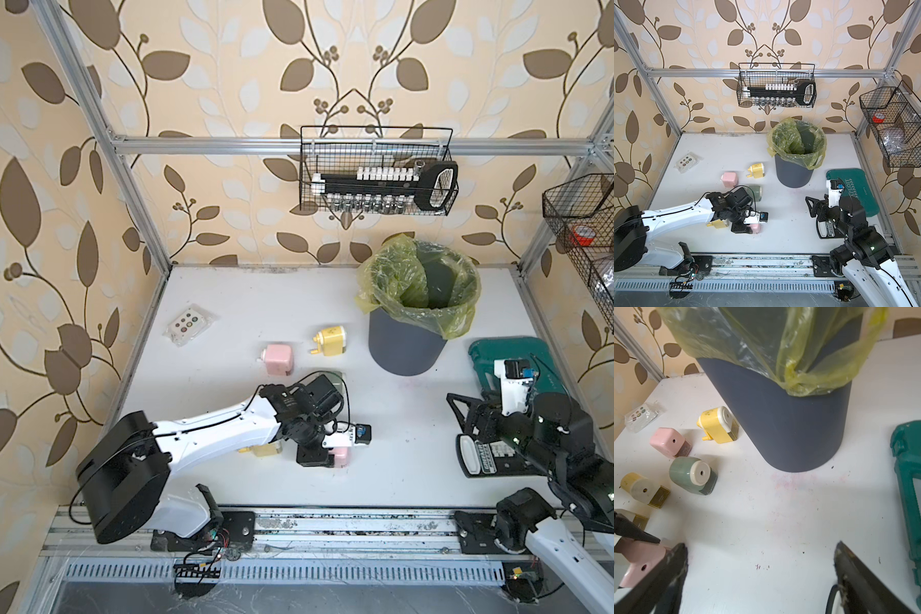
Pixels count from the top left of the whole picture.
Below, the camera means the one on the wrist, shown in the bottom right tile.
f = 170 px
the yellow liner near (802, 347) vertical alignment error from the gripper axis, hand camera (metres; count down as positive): -0.10
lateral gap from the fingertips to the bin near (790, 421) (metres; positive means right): 0.04
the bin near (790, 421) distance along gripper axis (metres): 0.16
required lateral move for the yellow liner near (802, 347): right
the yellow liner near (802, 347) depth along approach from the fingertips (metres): 0.10
